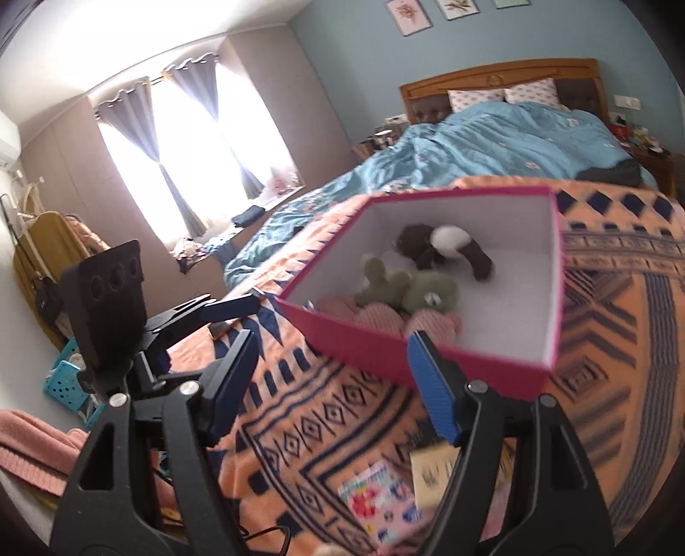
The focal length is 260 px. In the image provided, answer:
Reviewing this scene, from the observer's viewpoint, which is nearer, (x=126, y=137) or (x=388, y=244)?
(x=388, y=244)

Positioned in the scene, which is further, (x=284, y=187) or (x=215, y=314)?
(x=284, y=187)

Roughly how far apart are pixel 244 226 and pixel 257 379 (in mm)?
2099

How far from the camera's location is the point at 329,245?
0.369 m

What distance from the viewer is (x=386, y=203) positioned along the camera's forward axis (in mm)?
410

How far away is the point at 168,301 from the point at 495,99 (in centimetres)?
294.5

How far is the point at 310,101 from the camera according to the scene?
2.401 metres

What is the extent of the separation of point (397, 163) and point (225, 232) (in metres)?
1.769

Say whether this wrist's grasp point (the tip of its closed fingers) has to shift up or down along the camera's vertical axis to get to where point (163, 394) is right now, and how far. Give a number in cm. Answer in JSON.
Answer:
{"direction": "down", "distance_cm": 3.3}

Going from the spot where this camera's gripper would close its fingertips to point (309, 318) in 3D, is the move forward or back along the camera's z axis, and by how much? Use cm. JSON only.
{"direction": "forward", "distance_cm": 14.2}

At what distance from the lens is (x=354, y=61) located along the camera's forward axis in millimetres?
2012

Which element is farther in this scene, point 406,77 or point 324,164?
point 324,164

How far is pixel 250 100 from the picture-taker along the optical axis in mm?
2137

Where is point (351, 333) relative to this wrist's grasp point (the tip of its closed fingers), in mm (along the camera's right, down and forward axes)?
(17, 22, 103)

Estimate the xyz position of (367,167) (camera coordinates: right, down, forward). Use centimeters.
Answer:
(18.8, -53.4, 130.4)

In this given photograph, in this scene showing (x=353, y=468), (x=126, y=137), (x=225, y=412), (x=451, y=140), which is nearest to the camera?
(x=225, y=412)

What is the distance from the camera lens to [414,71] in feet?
5.632

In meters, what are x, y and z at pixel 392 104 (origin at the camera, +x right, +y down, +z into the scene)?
(0.579, -1.571, 2.113)

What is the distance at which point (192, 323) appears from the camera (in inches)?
7.86

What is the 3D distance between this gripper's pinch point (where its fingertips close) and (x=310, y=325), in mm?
163

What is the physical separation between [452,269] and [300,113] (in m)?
2.615

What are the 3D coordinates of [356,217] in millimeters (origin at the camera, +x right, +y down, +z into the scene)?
(39, -80, 405)

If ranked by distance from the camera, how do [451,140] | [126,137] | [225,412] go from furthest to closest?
1. [126,137]
2. [451,140]
3. [225,412]

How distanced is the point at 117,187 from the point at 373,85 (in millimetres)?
2466

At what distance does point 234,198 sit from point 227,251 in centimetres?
64.6

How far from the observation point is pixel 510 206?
274mm

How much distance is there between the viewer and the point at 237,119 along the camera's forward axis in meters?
2.205
